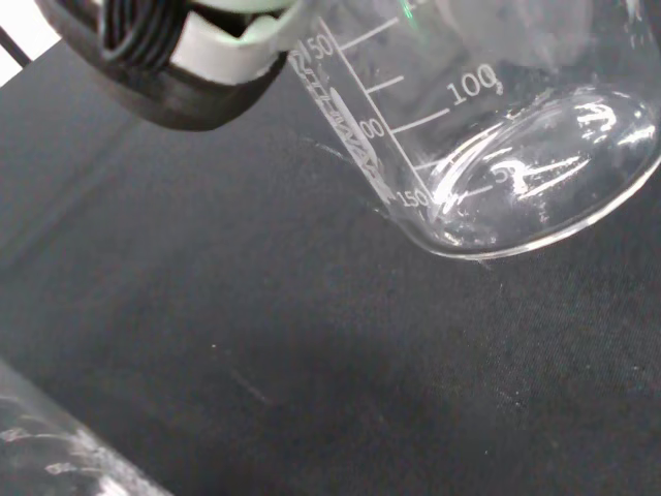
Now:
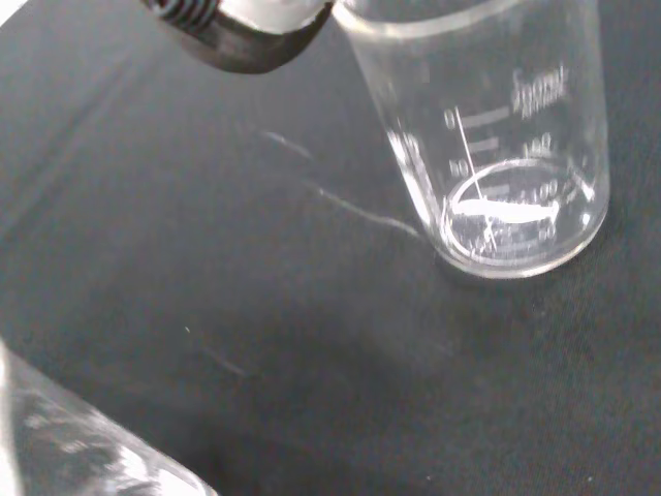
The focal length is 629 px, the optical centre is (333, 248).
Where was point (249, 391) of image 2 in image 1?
[273, 424]
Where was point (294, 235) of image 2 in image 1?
[339, 249]
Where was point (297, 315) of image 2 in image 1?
[336, 341]
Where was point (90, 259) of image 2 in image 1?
[117, 261]
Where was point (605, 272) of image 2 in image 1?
out of view
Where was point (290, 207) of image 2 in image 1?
[337, 218]
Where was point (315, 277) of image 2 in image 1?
[359, 298]
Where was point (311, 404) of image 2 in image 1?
[344, 448]
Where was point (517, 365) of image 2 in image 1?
[602, 426]
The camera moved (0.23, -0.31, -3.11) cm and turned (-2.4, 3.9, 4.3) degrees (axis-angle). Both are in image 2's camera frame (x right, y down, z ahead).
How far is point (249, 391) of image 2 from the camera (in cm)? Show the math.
Match in image 1: (273, 424)
Lens distortion: small
Corrected for the turn = (273, 424) rotated by (2.4, -3.9, -4.3) degrees = (243, 403)
Disparity in y = 403 - 391 = 12 px
Pixels from centre = 403 - 248 = 155 px
Depth = (focal length · move down - pixels from centre · move ahead) / disparity = (629 · (-0.31) - 155 · (-3.11)) / 12 = (-194.99 - (-482.05)) / 12 = 287.06 / 12 = 23.9 cm
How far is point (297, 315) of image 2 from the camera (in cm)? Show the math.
Match in image 1: (336, 341)
Lens distortion: small
Corrected for the turn = (336, 341) rotated by (2.4, -3.9, -4.3) degrees = (299, 315)
Disparity in x = 299 - 297 = 2 px, too small to triangulate
Estimated depth ≈ 24.2 cm
